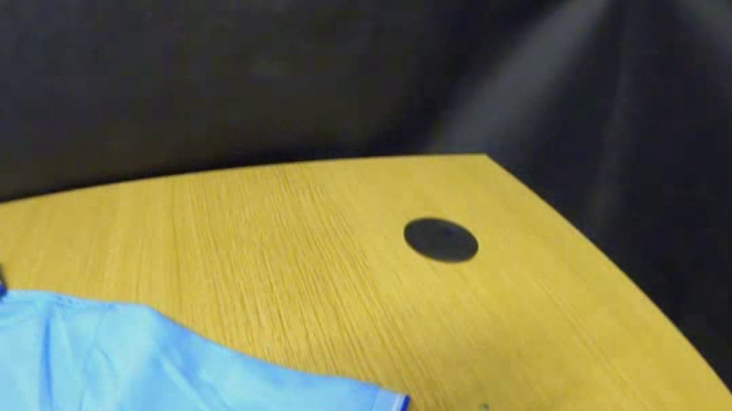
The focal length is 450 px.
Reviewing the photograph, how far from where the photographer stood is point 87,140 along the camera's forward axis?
0.974 feet

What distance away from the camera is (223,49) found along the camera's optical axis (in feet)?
1.026

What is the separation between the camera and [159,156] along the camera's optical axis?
1.107ft

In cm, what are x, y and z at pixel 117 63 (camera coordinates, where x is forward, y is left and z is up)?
(27.6, 18.2, 13.2)

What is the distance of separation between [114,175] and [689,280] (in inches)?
30.42

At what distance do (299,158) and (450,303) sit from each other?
0.748 feet

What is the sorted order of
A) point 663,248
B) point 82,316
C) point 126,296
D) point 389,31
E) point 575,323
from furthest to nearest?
1. point 663,248
2. point 389,31
3. point 575,323
4. point 126,296
5. point 82,316

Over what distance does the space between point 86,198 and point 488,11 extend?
0.439 metres

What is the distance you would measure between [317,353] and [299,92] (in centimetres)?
26.0

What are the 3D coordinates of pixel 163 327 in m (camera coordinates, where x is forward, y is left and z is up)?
(0.196, 0.103, -0.069)

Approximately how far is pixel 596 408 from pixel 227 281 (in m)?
0.225

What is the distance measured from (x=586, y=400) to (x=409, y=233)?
17.2 centimetres

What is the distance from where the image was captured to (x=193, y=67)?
12.18 inches

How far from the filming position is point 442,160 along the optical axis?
43.3cm

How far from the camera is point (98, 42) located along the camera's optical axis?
259 mm

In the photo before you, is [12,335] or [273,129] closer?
[12,335]

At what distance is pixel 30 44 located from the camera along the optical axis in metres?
0.229

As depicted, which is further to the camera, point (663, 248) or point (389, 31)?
point (663, 248)

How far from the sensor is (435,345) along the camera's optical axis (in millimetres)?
214

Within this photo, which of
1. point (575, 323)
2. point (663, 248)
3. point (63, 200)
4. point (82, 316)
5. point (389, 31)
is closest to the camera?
point (82, 316)

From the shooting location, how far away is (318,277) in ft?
0.822

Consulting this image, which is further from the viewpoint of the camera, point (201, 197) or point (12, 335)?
point (201, 197)

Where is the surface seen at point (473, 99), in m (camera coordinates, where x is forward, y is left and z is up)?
(0.478, -0.124, 0.141)
